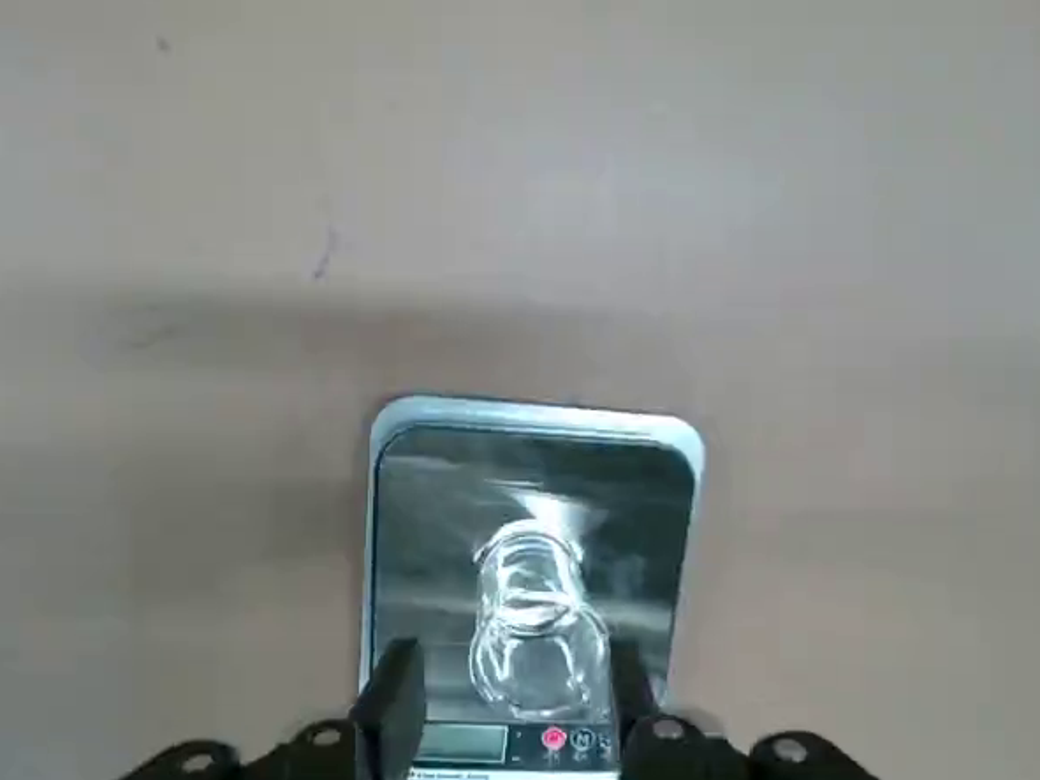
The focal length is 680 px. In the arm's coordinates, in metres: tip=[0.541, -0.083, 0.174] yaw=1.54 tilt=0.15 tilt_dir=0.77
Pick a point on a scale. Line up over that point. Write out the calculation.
Scale: pixel (602, 483)
Going straight down, the gripper lands at: (502, 485)
Offset right in the image ≈ 0.042 m
Offset up in the image ≈ -0.001 m
Image right, in the arm's axes = (cos(yaw), sin(yaw)) = (cos(1.54), sin(1.54)) = (0.031, 1.000)
Image up, in the arm's axes = (-sin(yaw), cos(yaw)) = (-1.000, 0.031)
Move = offset right × image right + offset up × image up = 0.042 × (0.031, 1.000) + (-0.001) × (-1.000, 0.031) = (0.002, 0.042) m
Goal = tip + move = (0.541, -0.083) + (0.002, 0.042) = (0.543, -0.041) m
Length of the move = √(0.002² + 0.042²) = 0.042 m
Lined up before the move (within 0.02 m)? 0.042 ≥ 0.02, so no
